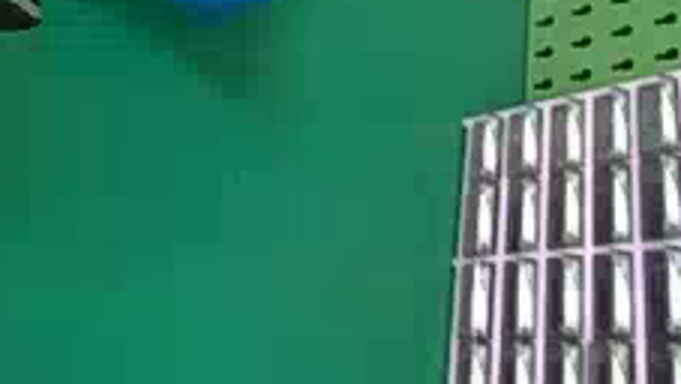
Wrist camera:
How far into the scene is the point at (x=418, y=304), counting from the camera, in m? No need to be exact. 0.60m
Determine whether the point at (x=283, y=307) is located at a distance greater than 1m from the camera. No
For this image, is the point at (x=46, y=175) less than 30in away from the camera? Yes
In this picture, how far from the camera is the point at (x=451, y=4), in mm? 733mm
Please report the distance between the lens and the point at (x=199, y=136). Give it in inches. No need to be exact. 17in
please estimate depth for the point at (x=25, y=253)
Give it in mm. 320mm
